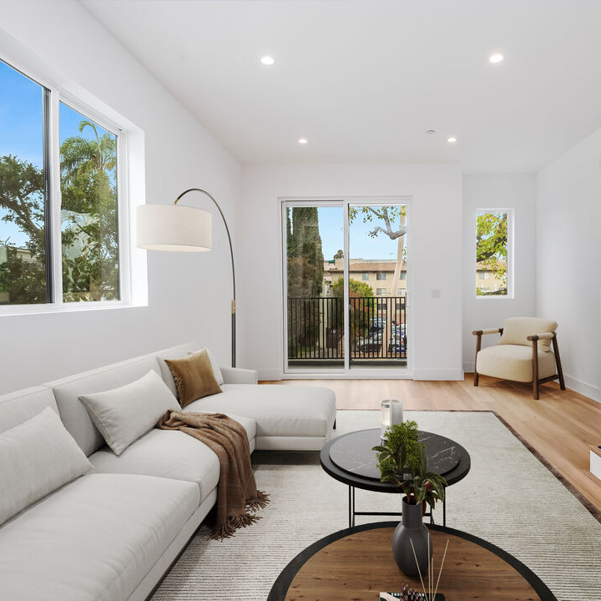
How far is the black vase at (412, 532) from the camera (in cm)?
119.0
